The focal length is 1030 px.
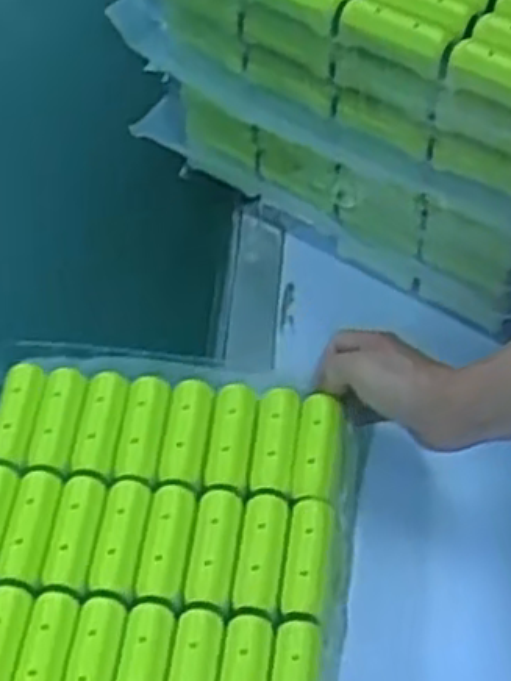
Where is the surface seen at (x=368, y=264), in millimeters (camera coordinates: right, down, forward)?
(98, -67, 895)

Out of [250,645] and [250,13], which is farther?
[250,13]

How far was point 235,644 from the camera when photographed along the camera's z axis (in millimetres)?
666

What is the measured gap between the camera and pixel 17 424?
745mm

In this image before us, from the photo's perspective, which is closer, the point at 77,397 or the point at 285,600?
the point at 285,600

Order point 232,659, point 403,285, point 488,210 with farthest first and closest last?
1. point 403,285
2. point 488,210
3. point 232,659

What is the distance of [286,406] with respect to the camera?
737 millimetres

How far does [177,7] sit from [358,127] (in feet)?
0.55

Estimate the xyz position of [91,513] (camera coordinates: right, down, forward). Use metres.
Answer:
(-0.113, 0.118, 0.714)

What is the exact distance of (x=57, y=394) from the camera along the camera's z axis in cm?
74.8

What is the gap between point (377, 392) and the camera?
703mm

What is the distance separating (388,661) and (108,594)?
215 mm

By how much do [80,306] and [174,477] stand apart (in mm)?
704

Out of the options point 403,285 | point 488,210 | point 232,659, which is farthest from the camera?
point 403,285

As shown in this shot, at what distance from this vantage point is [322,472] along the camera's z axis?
719 mm

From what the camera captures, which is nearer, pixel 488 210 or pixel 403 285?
pixel 488 210

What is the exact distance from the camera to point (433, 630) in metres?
0.77

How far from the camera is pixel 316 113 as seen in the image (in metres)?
0.77

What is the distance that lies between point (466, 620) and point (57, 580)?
0.985 feet

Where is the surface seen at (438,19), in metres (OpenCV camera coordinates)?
(0.121, -0.212, 0.667)

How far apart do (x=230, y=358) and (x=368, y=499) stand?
0.20m

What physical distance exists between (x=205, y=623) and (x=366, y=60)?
1.276 feet

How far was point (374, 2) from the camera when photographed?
676 millimetres
